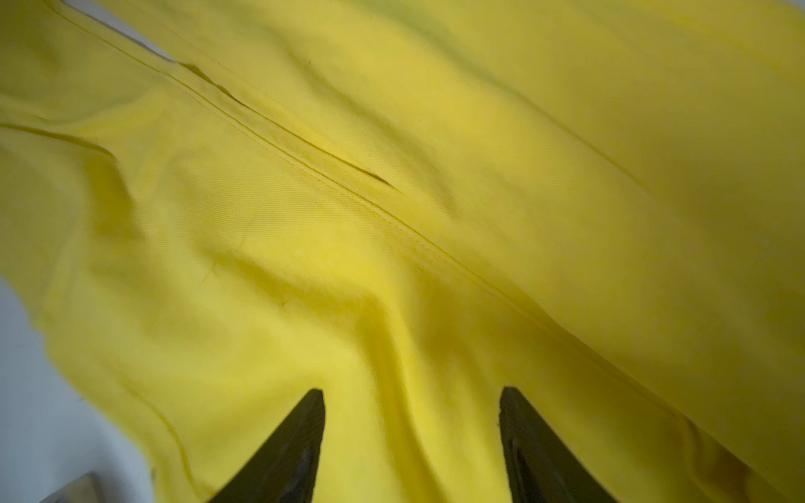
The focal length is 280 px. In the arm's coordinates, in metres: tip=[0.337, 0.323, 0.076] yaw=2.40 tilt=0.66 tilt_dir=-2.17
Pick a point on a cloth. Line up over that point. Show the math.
Cloth: pixel (406, 205)
Going straight down, the gripper lands at: (420, 367)
Gap right in the picture: about -0.006 m
Gap up in the picture: about 0.080 m
Picture right, in the arm's axes = (cos(yaw), sin(yaw)) = (cos(2.40), sin(2.40)) = (-0.737, 0.675)
Picture up, in the arm's axes = (-sin(yaw), cos(yaw)) = (-0.675, -0.737)
Move = gap right * picture right + gap up * picture up = -0.006 * (-0.737, 0.675) + 0.080 * (-0.675, -0.737) = (-0.050, -0.063) m
New position = tip + move = (0.337, 0.323) + (-0.050, -0.063) = (0.287, 0.260) m
Length of the move = sqrt((-0.050)^2 + (-0.063)^2) = 0.080 m
Already lined up (within 0.02 m)? 0.080 >= 0.02, so no
